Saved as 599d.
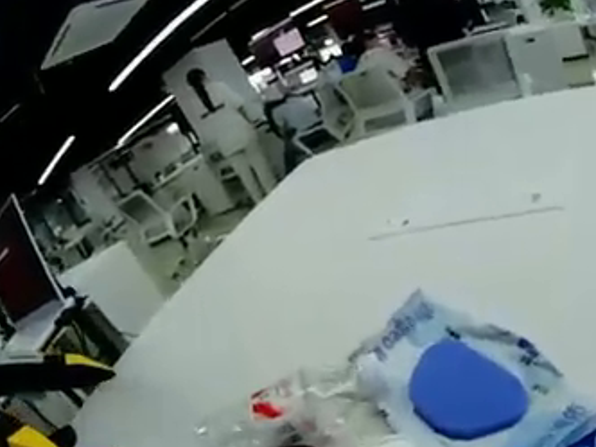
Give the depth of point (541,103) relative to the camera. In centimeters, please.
75.6 centimetres

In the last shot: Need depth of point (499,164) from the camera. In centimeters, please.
57.8 centimetres

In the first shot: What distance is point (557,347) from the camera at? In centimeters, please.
24.6 centimetres

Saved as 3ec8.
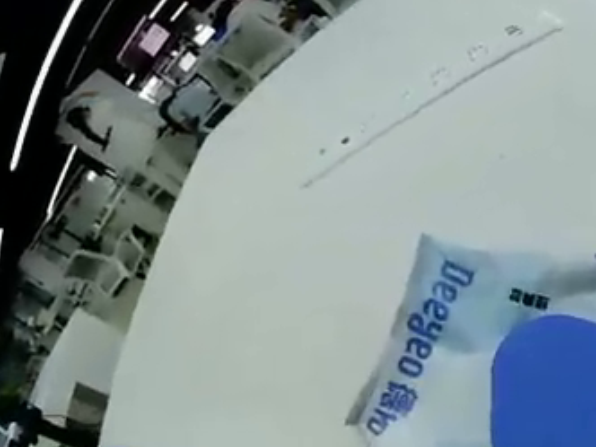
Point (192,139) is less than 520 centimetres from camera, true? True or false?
True

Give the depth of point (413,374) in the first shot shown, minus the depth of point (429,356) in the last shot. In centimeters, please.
13.3 centimetres

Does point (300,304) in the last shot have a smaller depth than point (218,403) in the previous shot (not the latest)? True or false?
True

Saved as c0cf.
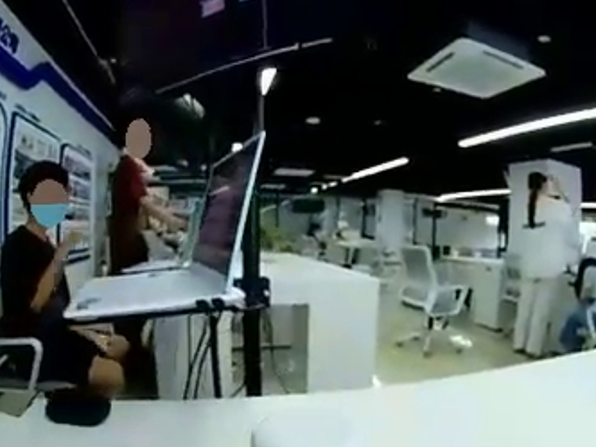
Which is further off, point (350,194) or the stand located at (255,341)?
Point (350,194)

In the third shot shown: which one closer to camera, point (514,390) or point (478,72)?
Point (514,390)

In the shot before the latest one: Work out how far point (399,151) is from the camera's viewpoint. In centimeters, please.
29.3 centimetres

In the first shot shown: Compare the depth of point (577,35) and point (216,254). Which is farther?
Point (577,35)

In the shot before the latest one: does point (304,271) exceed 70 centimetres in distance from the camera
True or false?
False

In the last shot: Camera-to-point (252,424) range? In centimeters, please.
42.7 centimetres

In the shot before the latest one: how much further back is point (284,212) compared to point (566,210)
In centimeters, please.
22.9 centimetres

